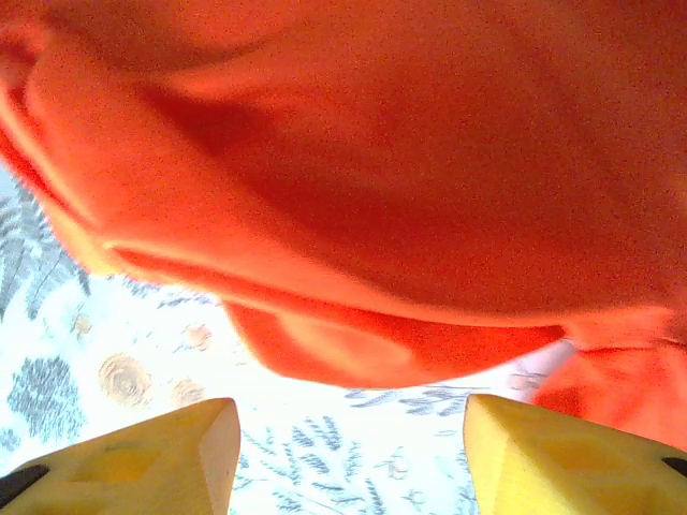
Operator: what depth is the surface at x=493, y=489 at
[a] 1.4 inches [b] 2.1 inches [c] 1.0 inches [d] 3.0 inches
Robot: [d] 3.0 inches
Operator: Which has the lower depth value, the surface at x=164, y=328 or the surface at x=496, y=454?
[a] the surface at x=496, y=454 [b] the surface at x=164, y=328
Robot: [a] the surface at x=496, y=454
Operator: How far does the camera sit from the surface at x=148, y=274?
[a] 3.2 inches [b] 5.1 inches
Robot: [b] 5.1 inches
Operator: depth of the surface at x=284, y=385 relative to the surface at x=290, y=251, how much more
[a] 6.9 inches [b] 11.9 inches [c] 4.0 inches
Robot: [c] 4.0 inches
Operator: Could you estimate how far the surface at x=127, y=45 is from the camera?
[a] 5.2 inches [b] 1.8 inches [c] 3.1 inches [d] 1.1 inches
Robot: [a] 5.2 inches
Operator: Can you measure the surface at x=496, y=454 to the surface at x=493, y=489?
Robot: 0.3 inches
